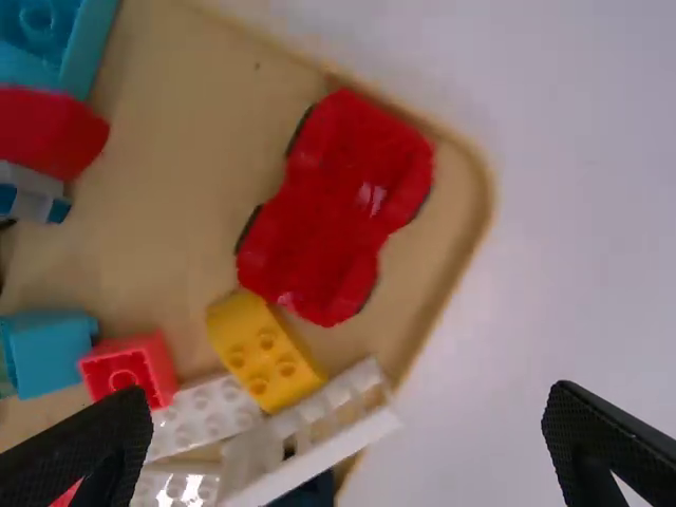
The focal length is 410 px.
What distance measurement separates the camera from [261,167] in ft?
0.62

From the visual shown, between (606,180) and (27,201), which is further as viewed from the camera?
(606,180)

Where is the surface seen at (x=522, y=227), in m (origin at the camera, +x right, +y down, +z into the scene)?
(0.086, -0.015, 0.203)

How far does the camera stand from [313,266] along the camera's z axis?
0.17 m

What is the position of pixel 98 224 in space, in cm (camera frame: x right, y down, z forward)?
(-11.8, -1.6, 19.4)

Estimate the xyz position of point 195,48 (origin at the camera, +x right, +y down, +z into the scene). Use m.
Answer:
(-0.066, -0.091, 0.178)

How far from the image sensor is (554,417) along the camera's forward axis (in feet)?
0.30

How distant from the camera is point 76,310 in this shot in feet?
0.67

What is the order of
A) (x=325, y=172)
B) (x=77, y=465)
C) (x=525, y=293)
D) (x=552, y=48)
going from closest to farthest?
(x=77, y=465) < (x=325, y=172) < (x=552, y=48) < (x=525, y=293)

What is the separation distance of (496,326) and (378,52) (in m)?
0.15

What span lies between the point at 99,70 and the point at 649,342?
0.986 feet

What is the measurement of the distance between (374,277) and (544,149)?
104 mm

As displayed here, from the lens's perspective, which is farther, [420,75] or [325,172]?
[420,75]

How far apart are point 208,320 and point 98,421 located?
12.1 centimetres

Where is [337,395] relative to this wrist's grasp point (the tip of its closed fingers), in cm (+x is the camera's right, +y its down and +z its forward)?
(-0.5, 3.4, 10.9)

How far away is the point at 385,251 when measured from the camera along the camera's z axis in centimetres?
19.9

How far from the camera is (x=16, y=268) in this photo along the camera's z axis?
0.20 meters

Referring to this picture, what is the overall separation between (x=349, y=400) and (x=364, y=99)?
140 mm

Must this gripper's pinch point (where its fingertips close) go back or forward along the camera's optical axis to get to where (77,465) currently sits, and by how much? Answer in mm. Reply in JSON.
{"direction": "back", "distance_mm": 25}

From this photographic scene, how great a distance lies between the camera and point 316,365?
202mm

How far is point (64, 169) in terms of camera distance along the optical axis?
6.78 inches

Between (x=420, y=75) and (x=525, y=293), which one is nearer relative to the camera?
(x=420, y=75)

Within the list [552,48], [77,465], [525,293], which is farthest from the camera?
[525,293]

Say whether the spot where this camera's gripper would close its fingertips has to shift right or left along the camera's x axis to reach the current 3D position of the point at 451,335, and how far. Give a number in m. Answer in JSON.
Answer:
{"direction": "right", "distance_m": 0.054}

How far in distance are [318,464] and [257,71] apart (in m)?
0.18

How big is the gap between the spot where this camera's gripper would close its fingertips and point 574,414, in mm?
47

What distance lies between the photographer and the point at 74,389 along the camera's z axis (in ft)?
0.70
